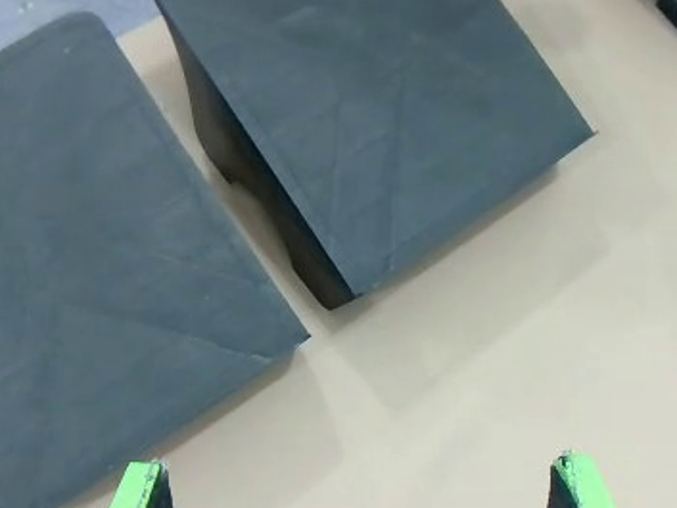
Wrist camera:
Query: Please report the distance between the lens and the point at (58, 161). Don't use digits.
Result: Thirty-eight centimetres.
Query: Between the point at (545, 196) and the point at (257, 393), which is at greater depth?
Result: The point at (545, 196).
Query: Has the point at (292, 418) got more than 60 centimetres of space between it and the camera? Write 1 for yes and 0 for no.
Result: 0
Query: Measure the point at (263, 491) to the point at (275, 22), straight line. Don't use digits.
Result: Thirty centimetres.
Query: The point at (275, 22) and the point at (83, 282): which is further from the camera?
Result: The point at (275, 22).
Query: For this image, determine the depth of the point at (263, 491). Don't use digits.
Result: Forty-one centimetres.
Query: distance the point at (292, 418) and the point at (58, 161)
Don't use digits.
Result: Twenty-one centimetres.
